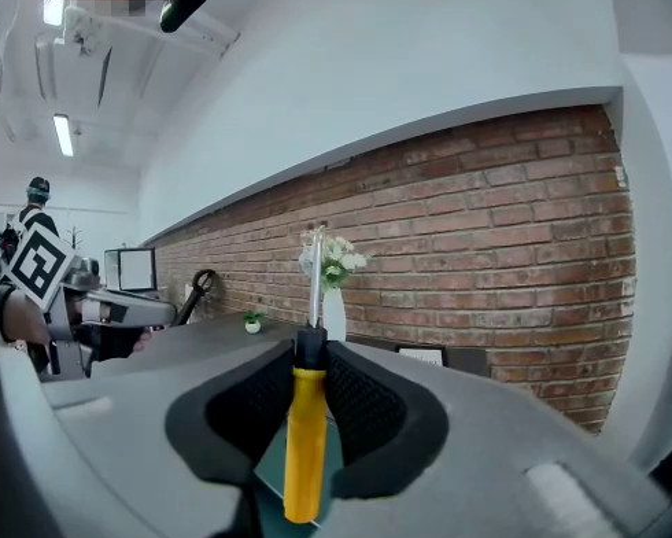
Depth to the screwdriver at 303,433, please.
101 mm
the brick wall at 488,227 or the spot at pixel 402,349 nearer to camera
the brick wall at 488,227
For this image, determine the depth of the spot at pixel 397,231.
676 mm
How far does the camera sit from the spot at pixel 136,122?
1718 mm
